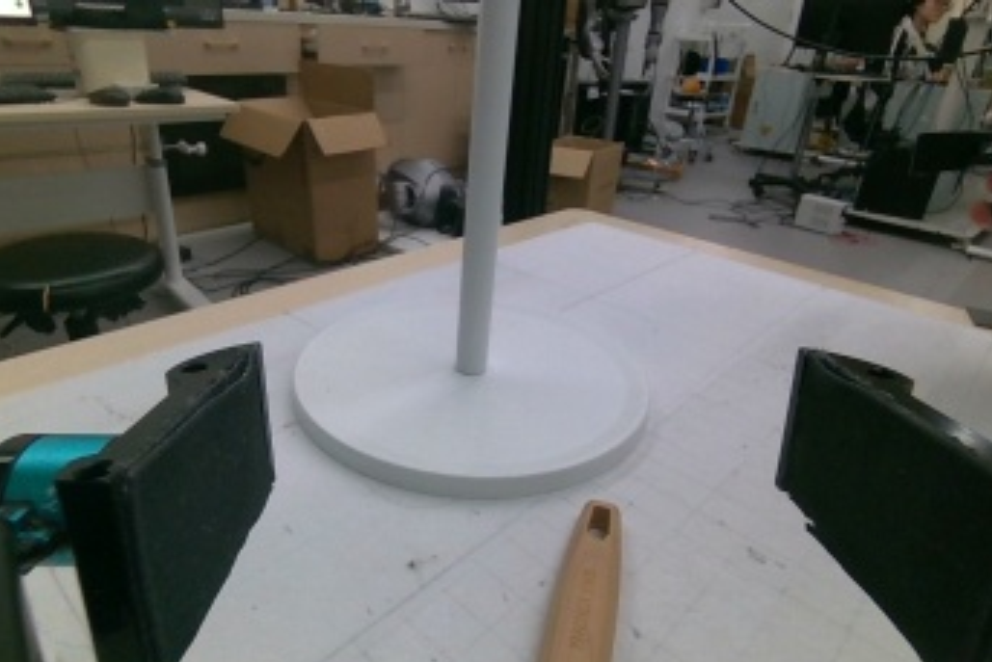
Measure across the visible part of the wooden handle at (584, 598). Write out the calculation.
Physical size ≈ 2.4 cm
Edge pixels: (552, 594), (618, 604)
Size in pixels = sqrt((618 - 552)^2 + (604 - 594)^2) = 67 px
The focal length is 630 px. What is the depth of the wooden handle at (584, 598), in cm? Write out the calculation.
Distance = focal length * physical size / size in pixels = 630 * 2.4 / 67 = 22.6 cm
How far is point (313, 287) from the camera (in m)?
0.508
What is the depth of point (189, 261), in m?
2.264
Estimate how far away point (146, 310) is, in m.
1.845
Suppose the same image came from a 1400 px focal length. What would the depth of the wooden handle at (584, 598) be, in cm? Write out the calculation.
Distance = focal length * physical size / size in pixels = 1400 * 2.4 / 67 = 50.1 cm
